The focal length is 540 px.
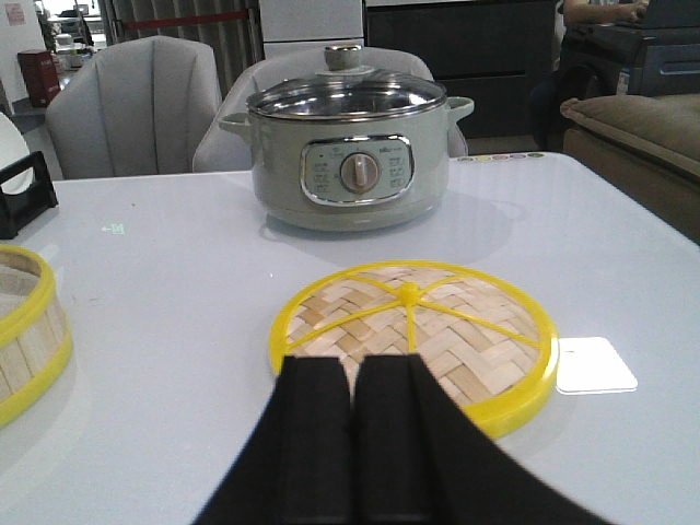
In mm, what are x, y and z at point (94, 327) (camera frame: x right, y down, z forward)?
(-221, 68, 476)

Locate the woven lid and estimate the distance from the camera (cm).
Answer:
(413, 342), 37.4 cm

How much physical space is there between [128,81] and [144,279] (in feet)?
3.545

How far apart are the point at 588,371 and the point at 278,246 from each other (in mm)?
343

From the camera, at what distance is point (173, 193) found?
788 mm

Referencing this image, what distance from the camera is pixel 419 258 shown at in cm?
56.3

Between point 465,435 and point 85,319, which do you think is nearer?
point 465,435

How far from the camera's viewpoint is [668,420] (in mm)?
346

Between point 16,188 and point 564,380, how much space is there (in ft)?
2.200

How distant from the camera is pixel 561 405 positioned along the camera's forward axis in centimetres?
36.3

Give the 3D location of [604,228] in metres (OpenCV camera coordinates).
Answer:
(0.291, -0.025, 0.612)

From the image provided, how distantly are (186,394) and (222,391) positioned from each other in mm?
26

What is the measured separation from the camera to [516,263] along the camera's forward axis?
0.546m

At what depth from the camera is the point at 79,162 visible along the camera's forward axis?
1425mm

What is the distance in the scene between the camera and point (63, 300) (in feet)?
1.708

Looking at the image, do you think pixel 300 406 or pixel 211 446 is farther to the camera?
pixel 211 446

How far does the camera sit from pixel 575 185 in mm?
740

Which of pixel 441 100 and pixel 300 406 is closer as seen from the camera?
pixel 300 406
